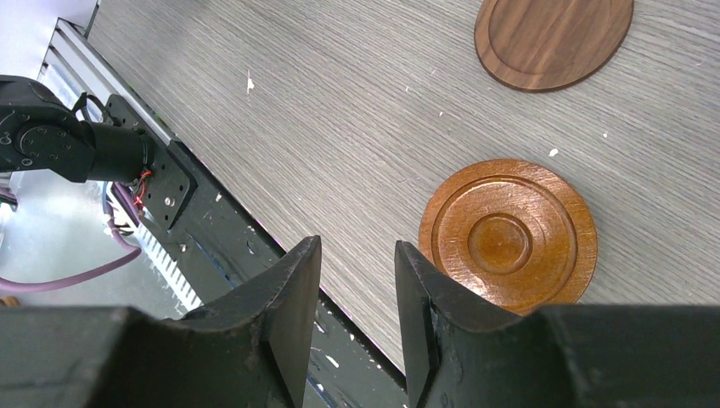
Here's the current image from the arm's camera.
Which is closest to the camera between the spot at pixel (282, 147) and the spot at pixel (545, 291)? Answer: The spot at pixel (545, 291)
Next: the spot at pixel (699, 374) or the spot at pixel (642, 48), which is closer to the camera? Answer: The spot at pixel (699, 374)
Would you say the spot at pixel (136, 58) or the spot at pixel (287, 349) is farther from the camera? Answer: The spot at pixel (136, 58)
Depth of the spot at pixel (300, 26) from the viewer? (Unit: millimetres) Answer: 332 millimeters
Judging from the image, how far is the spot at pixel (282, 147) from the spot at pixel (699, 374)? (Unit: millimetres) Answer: 332 millimeters
